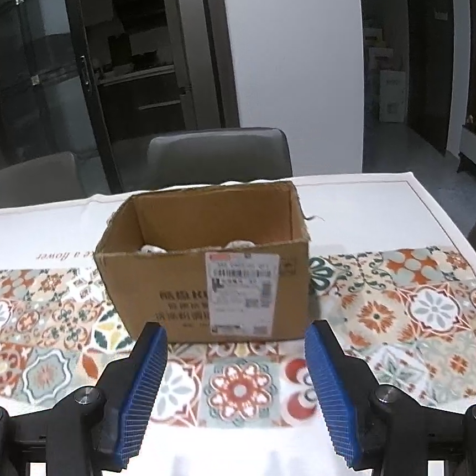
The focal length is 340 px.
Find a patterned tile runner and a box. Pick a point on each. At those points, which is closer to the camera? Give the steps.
Patterned tile runner: pixel (416, 311), depth: about 41.8 cm
Box: pixel (207, 291), depth: about 36.7 cm
Depths: 36.7 < 41.8
Answer: box
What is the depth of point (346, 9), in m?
1.166
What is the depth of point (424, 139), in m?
2.884
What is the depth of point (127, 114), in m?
3.387
